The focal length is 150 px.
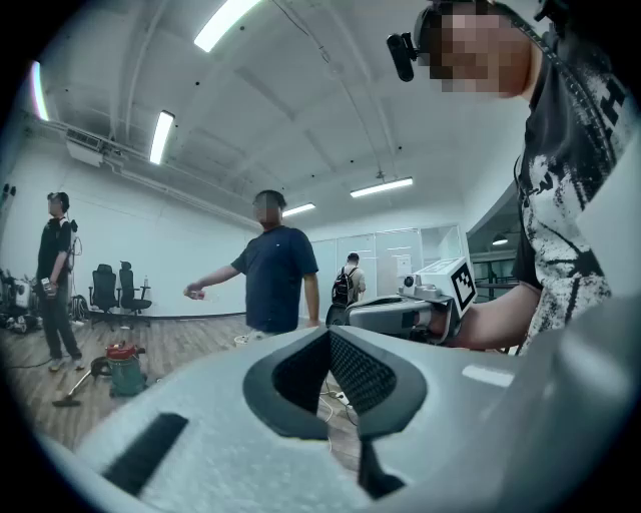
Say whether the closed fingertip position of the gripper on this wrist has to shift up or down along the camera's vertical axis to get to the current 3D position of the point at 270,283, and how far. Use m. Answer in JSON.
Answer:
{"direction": "down", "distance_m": 0.104}

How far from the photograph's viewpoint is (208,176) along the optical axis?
10.610 ft

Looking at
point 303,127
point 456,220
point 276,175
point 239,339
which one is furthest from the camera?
point 276,175

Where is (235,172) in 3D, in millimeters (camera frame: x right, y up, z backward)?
(-2359, 2159, -3372)

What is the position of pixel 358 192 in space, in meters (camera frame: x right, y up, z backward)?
(0.639, 1.209, -2.805)

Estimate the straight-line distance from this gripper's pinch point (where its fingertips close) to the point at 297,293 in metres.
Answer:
0.807

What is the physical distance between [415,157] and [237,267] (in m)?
3.785

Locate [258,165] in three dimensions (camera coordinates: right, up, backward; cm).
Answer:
(-163.3, 218.6, -323.9)

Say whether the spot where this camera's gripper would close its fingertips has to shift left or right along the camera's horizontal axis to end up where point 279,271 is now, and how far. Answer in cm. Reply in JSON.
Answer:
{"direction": "left", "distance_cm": 26.2}

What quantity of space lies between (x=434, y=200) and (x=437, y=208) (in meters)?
0.221

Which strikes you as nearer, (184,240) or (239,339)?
(239,339)

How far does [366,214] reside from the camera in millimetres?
3980

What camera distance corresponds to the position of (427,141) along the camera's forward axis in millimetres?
2248

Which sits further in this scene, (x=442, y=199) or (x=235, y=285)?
(x=235, y=285)

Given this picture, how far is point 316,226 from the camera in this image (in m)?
4.755

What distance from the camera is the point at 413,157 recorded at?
2.695 metres

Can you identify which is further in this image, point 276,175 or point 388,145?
point 276,175

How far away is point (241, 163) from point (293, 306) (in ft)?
12.722

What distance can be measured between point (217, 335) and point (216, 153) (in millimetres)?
3925

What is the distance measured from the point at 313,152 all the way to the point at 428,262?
3.537 metres

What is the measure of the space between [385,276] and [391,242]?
2.697ft

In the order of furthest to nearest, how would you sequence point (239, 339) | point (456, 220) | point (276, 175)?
1. point (276, 175)
2. point (456, 220)
3. point (239, 339)

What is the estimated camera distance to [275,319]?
77.1 centimetres

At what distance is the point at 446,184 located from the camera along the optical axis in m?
2.952

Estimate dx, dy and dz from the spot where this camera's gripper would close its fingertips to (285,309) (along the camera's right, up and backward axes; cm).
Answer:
(-22.9, -25.3, -69.6)

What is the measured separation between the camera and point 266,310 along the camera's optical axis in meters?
0.772

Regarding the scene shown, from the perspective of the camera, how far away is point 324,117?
213.1 centimetres
